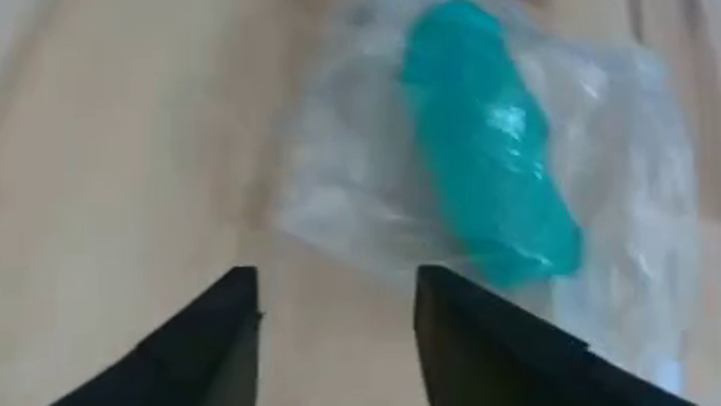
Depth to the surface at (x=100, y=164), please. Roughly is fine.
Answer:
0.23 m
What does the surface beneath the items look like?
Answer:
Light brown, like wood
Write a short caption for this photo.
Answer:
A blurry view of a teal object and clear plastic on a light brown surface, with two black gripper fingers in front.
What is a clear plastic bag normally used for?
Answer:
Holding or packaging things
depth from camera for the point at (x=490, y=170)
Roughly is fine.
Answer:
0.23 m
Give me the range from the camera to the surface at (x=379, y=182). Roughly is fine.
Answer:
0.26 m
